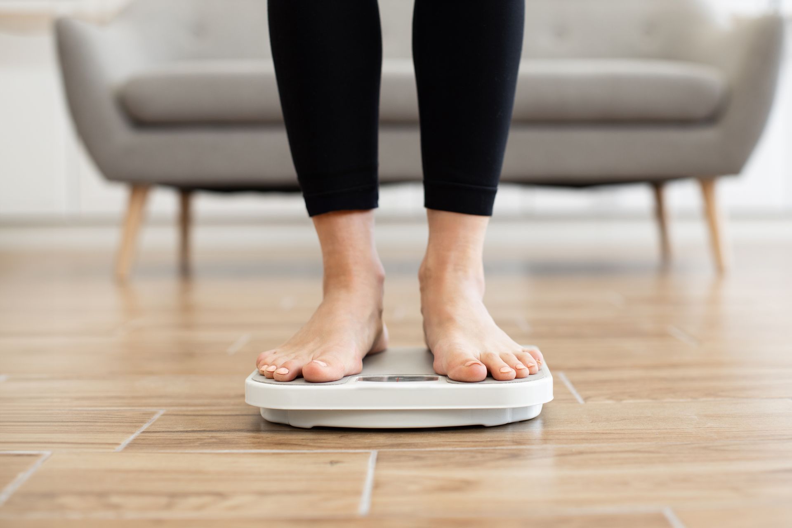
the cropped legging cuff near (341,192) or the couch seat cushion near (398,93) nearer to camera cropped legging cuff
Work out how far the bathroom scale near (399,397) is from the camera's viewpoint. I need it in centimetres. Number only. 114.0
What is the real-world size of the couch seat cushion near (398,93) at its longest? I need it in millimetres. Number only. 1341
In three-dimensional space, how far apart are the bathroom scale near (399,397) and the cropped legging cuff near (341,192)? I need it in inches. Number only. 10.5
